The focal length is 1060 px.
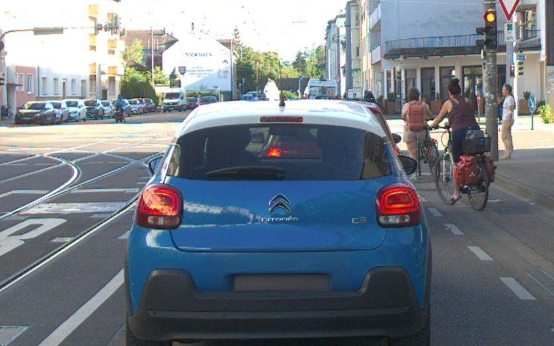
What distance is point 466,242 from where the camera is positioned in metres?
11.3

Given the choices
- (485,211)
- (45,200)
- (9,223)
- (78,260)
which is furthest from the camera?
(45,200)

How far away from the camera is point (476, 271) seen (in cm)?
938

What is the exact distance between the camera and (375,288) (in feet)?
18.1

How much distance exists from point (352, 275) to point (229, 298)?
2.07ft

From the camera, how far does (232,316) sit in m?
5.51

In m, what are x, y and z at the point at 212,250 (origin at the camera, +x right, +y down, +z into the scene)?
(-0.33, 0.38, 5.62)

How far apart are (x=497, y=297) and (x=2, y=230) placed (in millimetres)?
6526

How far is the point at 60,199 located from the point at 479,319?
32.6ft

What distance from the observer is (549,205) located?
14657 millimetres

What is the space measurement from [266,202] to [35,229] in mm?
7409

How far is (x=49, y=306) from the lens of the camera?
8.17 m

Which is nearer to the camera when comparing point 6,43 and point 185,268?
point 185,268

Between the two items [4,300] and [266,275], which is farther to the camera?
[4,300]

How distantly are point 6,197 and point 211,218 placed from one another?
457 inches

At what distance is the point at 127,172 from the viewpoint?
21709mm

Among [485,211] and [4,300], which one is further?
[485,211]

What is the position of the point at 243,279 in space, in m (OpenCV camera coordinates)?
(-0.17, 0.52, 5.59)

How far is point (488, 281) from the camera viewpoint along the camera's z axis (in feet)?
29.2

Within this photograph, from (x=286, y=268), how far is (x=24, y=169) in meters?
18.4

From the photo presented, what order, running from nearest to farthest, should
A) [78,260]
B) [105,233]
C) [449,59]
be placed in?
[78,260], [105,233], [449,59]

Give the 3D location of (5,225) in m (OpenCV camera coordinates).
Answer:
(-3.22, 0.58, 13.22)

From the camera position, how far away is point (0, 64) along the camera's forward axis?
7707 centimetres
